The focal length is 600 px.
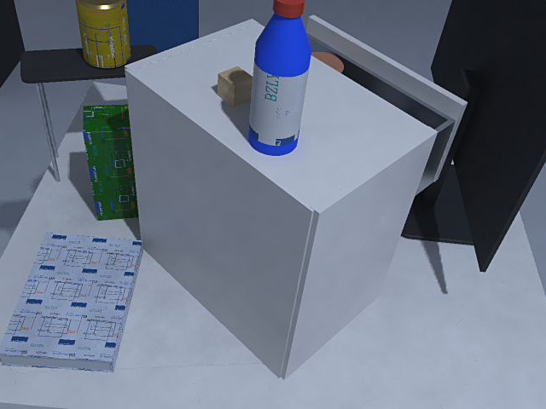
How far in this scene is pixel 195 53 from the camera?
80.8 centimetres

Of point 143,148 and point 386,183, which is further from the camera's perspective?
point 143,148

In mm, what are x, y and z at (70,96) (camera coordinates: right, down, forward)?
(-863, -460, 2594)

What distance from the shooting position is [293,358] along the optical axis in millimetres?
831

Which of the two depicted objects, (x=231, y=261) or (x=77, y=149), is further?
(x=77, y=149)

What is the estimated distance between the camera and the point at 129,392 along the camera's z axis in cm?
82.7

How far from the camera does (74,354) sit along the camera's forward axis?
2.717 feet

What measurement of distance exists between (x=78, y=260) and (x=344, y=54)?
52.4 centimetres

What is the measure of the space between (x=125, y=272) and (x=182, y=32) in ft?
6.181

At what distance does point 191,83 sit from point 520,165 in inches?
17.30

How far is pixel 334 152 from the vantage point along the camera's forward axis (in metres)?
0.688

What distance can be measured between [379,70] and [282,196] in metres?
0.352

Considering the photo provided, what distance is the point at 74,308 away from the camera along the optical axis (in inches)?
34.67

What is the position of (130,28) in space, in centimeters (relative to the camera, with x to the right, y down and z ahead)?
(-61.6, -76.2, 261.5)

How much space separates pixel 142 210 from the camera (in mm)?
934

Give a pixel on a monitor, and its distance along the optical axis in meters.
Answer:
(499,118), 0.855 meters

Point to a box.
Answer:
(110, 161)

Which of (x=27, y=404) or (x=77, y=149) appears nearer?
(x=27, y=404)

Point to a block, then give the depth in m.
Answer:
(235, 86), 0.709 m

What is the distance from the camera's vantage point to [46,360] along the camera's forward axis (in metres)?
0.832

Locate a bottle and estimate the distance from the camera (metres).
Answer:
[279,80], 0.602 metres
